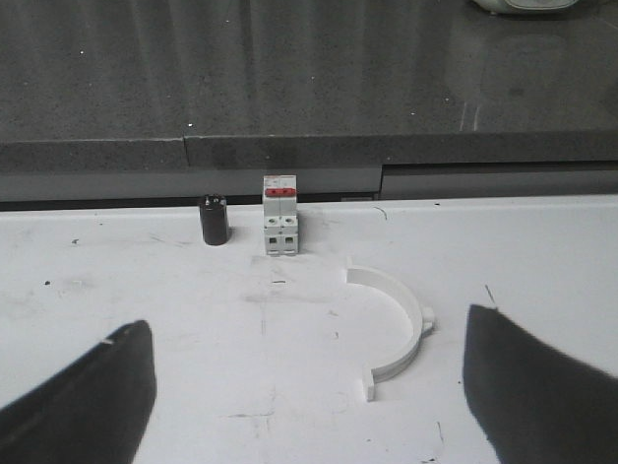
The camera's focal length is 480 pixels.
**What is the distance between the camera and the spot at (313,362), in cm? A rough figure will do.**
Approx. 42 cm

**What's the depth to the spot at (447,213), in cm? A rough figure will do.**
Approx. 58 cm

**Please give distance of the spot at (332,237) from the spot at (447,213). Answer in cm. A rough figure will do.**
Approx. 15 cm

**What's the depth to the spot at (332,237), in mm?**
Approx. 545 mm

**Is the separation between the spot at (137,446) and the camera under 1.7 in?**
No

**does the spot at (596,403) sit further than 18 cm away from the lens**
No

